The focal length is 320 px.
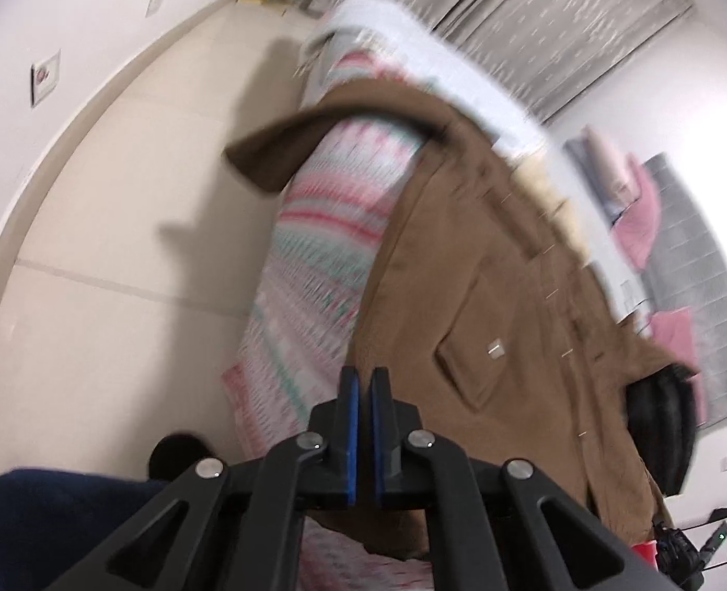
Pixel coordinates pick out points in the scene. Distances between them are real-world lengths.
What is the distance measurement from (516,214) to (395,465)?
16.93 inches

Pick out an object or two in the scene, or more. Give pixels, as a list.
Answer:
- patterned bedspread [318, 239]

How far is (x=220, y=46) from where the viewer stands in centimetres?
86.3

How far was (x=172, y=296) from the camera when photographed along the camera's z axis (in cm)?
54.2

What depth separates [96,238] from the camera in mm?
483

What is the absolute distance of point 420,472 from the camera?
74 millimetres

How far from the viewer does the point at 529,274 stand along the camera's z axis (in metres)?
0.392

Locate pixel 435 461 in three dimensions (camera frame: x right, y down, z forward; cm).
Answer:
(1.8, 4.2, 7.3)

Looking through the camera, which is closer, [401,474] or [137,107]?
[401,474]

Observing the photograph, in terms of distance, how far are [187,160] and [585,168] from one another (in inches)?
76.00

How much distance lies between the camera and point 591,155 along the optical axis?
140.0 cm

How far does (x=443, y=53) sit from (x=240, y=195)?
736 millimetres

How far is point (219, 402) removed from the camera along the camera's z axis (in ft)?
1.697

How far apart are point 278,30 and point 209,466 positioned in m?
1.698

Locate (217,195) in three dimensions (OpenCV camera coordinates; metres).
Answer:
(-0.342, -0.234, 0.669)

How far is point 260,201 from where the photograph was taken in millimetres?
727

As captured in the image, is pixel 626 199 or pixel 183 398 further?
pixel 626 199

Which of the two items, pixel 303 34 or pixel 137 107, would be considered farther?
pixel 303 34
